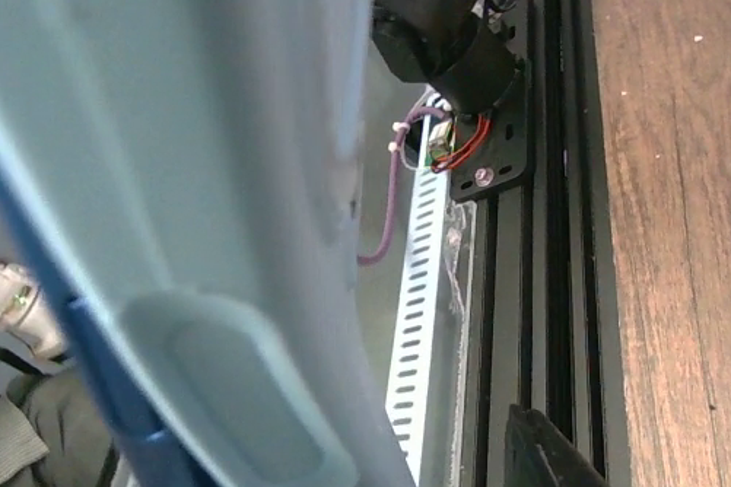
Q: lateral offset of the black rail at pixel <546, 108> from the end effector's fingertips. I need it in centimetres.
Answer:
right: 8.4 centimetres
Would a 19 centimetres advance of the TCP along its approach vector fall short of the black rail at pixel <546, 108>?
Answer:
yes
